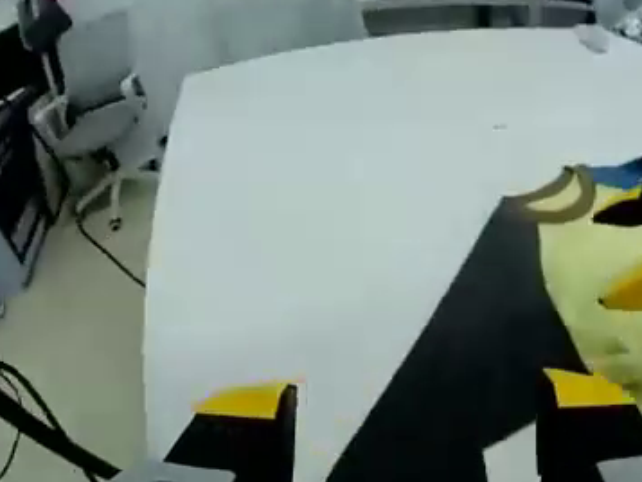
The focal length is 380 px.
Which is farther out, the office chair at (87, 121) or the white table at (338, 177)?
the office chair
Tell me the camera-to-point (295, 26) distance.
about 952 millimeters
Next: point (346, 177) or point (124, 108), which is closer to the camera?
point (346, 177)
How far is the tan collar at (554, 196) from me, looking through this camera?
about 354 millimeters
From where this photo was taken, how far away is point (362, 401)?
about 243 millimeters
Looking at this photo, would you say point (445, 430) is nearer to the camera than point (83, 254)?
yep
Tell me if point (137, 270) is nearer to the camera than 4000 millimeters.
yep
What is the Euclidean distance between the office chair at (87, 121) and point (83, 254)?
about 674 millimeters
